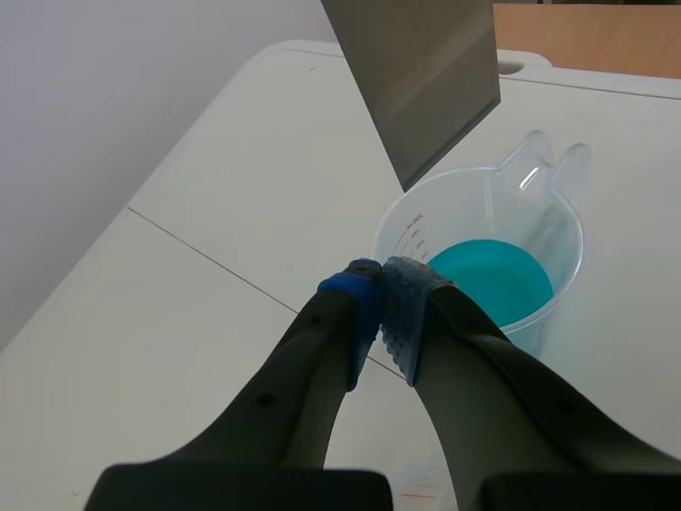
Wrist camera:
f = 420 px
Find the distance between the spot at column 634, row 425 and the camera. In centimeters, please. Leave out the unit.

20.7

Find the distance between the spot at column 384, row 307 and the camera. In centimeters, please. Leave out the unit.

12.5

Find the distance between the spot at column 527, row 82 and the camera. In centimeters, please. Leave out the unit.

34.0

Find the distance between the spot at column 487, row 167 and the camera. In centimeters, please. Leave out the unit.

21.8

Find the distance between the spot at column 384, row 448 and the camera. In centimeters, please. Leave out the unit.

24.6

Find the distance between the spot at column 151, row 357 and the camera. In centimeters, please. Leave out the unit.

34.8

